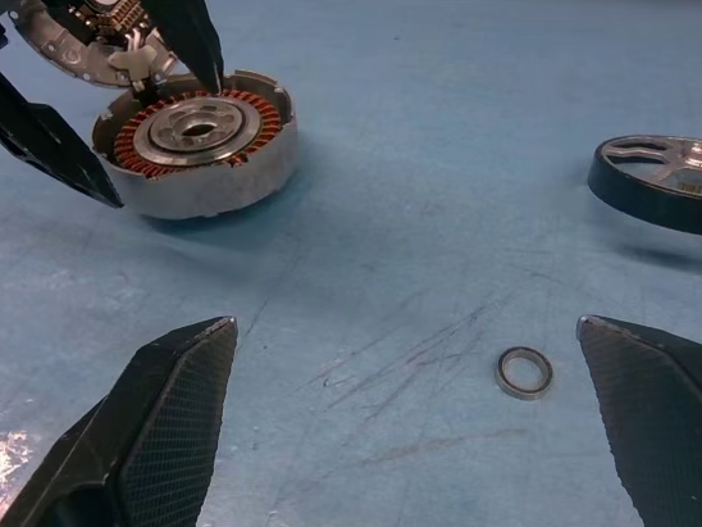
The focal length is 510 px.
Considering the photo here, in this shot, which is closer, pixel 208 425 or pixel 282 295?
pixel 208 425

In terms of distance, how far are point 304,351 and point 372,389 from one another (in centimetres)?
3.1

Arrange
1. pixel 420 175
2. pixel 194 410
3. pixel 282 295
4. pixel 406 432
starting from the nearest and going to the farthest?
pixel 194 410
pixel 406 432
pixel 282 295
pixel 420 175

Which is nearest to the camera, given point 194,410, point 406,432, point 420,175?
point 194,410

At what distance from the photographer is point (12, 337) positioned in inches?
7.90

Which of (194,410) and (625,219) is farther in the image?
(625,219)

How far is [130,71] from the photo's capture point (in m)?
0.262

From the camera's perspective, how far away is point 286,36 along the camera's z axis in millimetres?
388

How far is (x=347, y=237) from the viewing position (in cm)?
23.8

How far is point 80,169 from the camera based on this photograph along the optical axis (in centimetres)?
18.6

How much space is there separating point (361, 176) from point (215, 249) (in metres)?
0.086

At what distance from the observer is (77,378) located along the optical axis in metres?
0.188

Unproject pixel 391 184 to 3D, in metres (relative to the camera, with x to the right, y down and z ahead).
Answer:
(0.021, -0.041, 0.264)

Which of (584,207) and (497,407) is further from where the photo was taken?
(584,207)

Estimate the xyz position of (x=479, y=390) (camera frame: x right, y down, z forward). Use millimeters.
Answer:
(47, 47, 184)

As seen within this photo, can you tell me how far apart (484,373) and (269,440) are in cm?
8.2

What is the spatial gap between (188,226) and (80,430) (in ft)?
0.621

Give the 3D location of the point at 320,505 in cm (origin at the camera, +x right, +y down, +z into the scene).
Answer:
(-0.9, 7.6, 15.6)

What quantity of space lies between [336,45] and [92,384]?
292mm

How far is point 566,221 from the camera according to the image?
24.4cm

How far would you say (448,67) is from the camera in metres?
0.348

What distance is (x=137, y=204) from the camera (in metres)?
0.233

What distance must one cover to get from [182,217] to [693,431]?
0.213 metres
